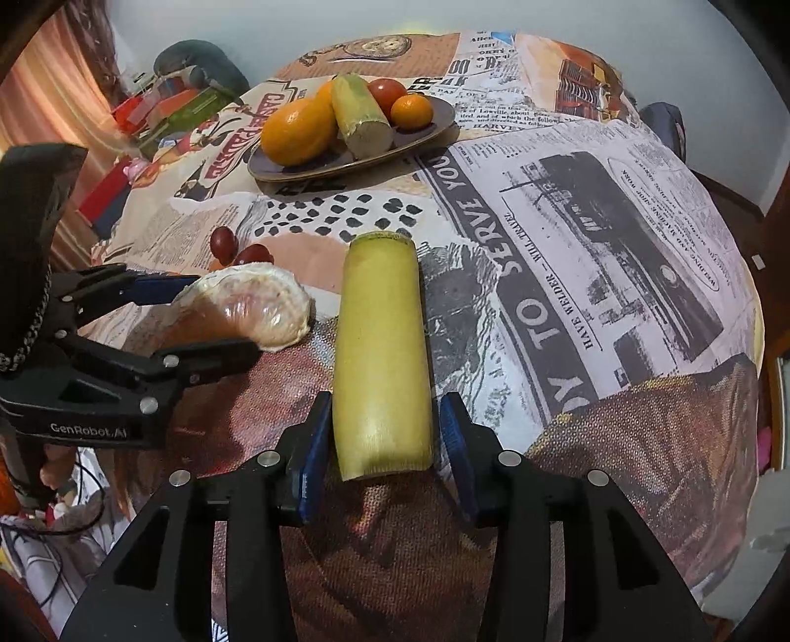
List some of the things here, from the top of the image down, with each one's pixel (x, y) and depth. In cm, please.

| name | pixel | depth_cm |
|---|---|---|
| red tomato | [385, 92] | 21.8 |
| orange fruit | [414, 111] | 20.9 |
| green sugarcane piece | [364, 127] | 17.6 |
| orange fruit | [300, 130] | 19.1 |
| brown oval plate | [338, 159] | 22.4 |
| red grape | [223, 243] | 18.8 |
| red grape | [255, 253] | 17.1 |

